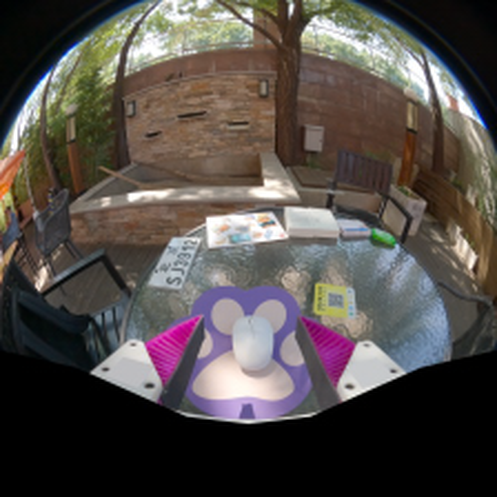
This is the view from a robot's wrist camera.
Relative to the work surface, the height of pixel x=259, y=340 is 50 millimetres.
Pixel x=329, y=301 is 0 millimetres above the work surface.
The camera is 301 millimetres above the work surface.
